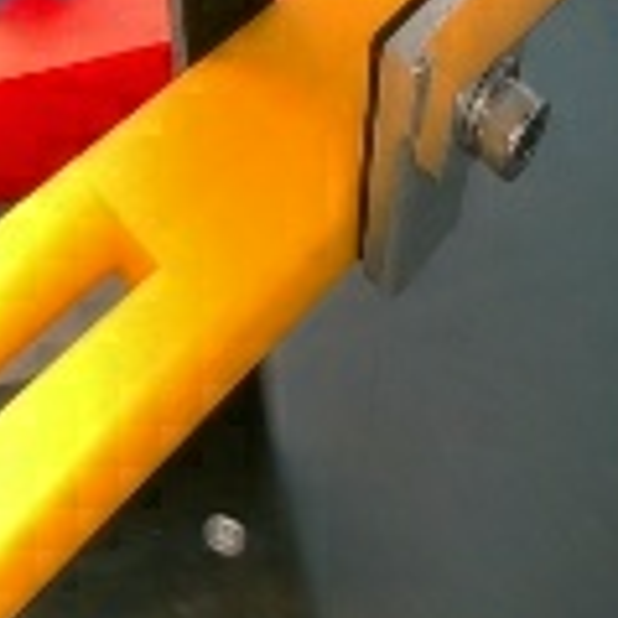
Can you tell if point <236, 521> is more than 100 mm away from the camera?
=> yep
What's the z-distance of point <283, 153> from the camera, in millimetres?
=> approx. 140 mm
Which is more close to camera, point <272, 277> or point <303, 350>?
=> point <272, 277>
What is the distance between the camera and point <412, 511>, in millimetres?
=> approx. 276 mm
What's the camera's distance to point <459, 459>, in millimetres?
=> approx. 284 mm
